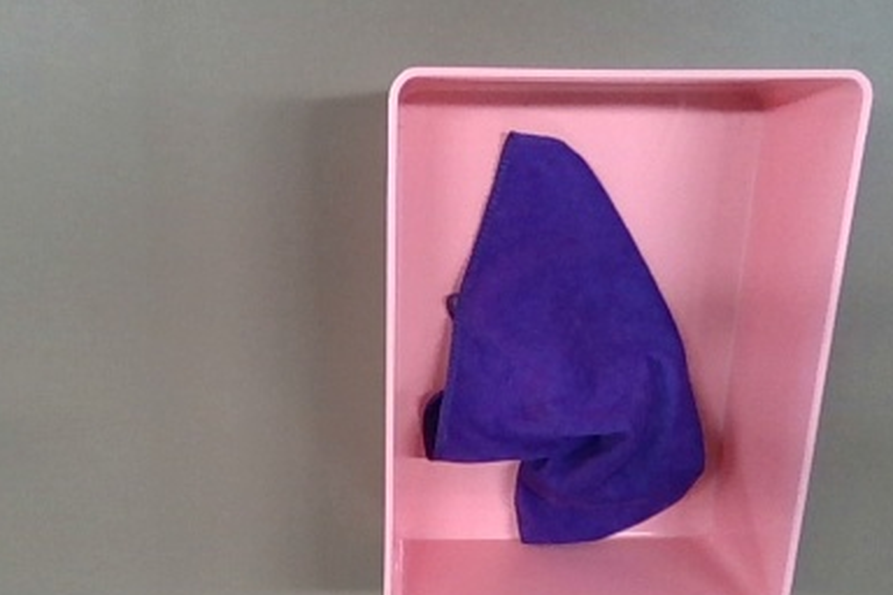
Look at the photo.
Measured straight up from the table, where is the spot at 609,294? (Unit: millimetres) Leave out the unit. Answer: 36
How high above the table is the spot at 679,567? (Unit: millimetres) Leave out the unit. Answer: 38
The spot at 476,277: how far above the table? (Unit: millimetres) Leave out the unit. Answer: 20
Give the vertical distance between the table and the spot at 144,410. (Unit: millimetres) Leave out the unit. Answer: 0
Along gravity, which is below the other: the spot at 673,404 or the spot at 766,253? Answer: spot at 766,253
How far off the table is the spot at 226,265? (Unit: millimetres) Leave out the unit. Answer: 0
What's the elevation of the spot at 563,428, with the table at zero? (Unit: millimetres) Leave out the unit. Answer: 50
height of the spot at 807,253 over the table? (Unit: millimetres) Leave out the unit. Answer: 70
